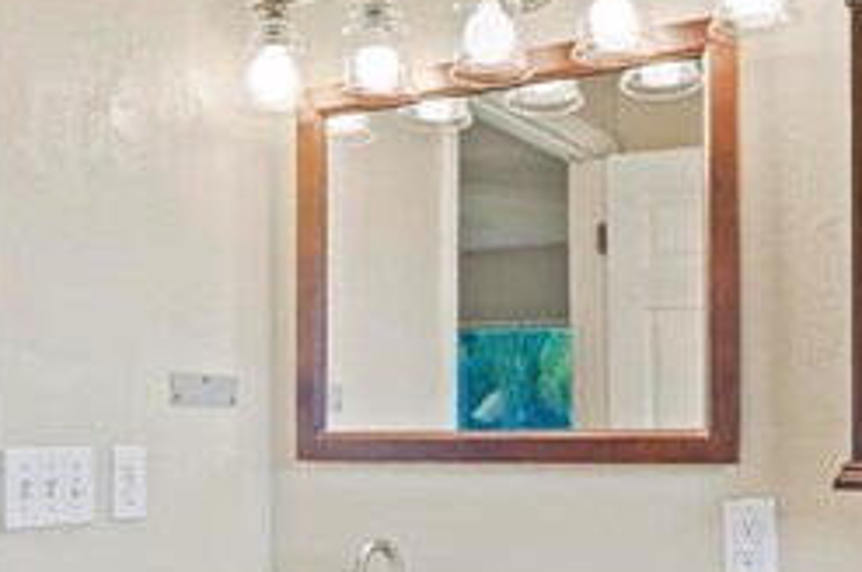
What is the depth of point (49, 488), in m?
1.87
